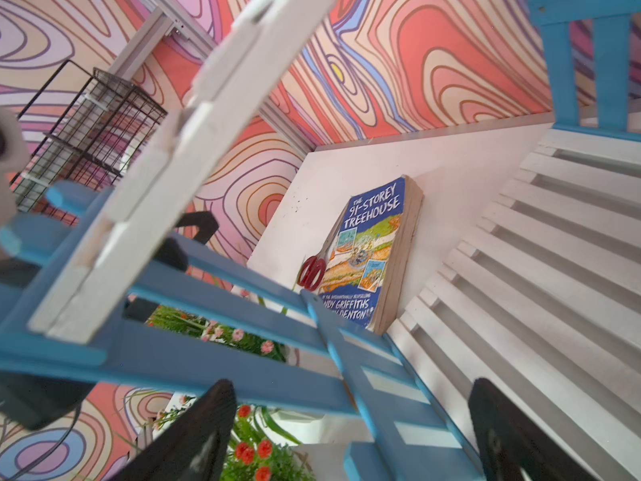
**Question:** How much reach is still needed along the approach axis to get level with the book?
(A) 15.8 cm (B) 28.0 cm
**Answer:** (B) 28.0 cm

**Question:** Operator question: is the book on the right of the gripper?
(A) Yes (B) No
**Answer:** (A) Yes

